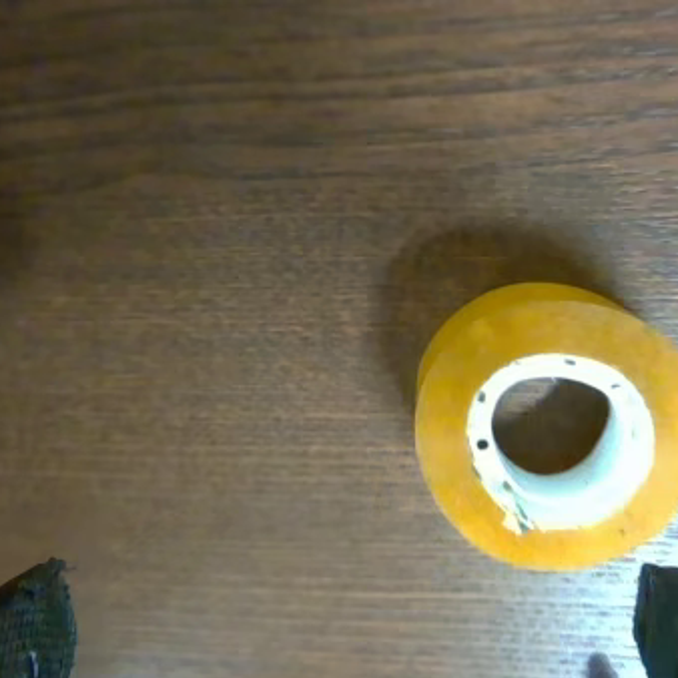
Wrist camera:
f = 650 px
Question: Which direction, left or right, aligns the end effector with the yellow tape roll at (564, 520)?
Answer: right

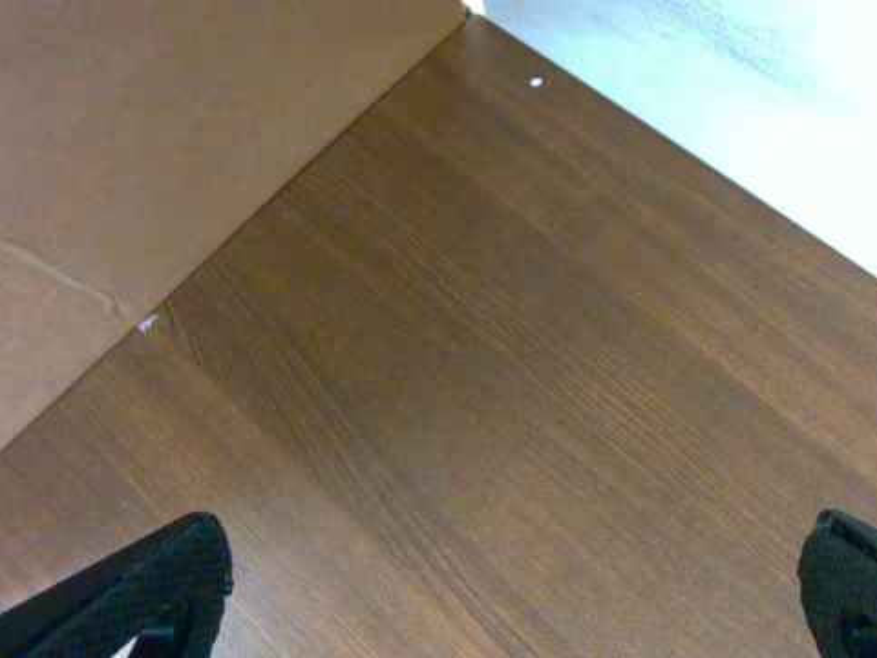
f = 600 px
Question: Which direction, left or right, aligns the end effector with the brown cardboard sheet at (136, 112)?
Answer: left

